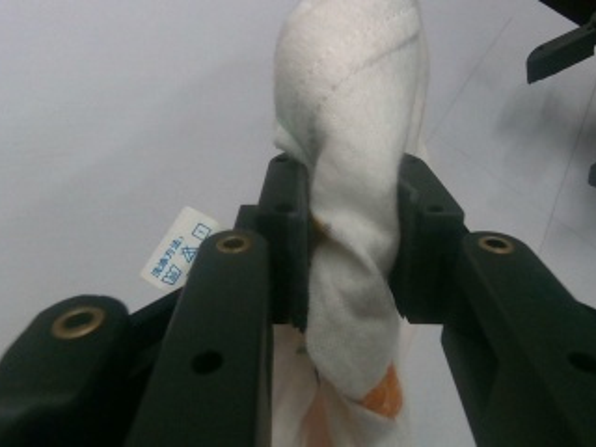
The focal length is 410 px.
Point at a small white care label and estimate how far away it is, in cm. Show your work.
Pixel: (164, 272)
Edge pixels: (157, 285), (204, 214)
Size in pixels = sqrt((204 - 157)^2 + (285 - 214)^2) = 85 px
Actual size ≈ 3.9 cm
Depth = focal length * actual size / size in pixels = 410 * 3.9 / 85 = 18.8 cm
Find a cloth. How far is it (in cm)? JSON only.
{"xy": [351, 47], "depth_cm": 8.9}
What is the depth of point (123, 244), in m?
0.175
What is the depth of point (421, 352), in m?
0.188
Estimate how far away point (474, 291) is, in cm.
7.2
